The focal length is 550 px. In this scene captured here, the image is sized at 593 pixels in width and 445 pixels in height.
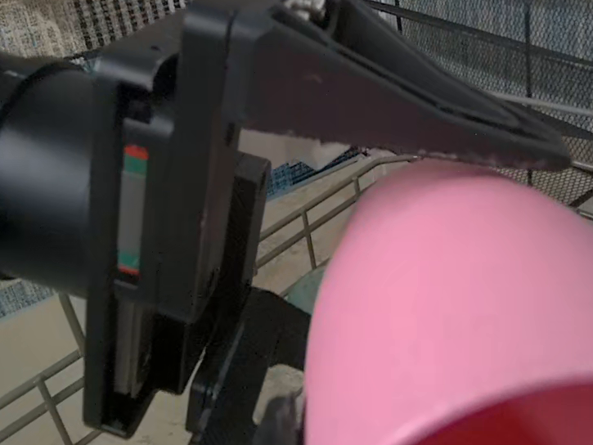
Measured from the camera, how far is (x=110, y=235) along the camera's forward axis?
0.12 m

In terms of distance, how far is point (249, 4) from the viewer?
0.10 meters

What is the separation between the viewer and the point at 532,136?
0.12 m

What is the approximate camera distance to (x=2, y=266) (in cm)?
14.3

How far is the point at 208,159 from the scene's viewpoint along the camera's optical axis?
4.20 inches

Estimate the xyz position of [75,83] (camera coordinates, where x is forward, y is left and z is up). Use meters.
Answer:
(0.140, 0.057, 0.034)

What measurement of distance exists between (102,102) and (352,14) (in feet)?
0.22

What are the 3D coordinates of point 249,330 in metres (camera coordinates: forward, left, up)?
(0.184, 0.015, -0.030)

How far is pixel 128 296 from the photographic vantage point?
0.422 ft

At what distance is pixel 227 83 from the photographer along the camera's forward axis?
0.323ft

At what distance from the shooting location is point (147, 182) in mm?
112

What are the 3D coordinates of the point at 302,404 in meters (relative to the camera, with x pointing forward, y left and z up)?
(0.097, -0.001, -0.027)

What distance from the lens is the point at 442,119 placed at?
0.354 feet
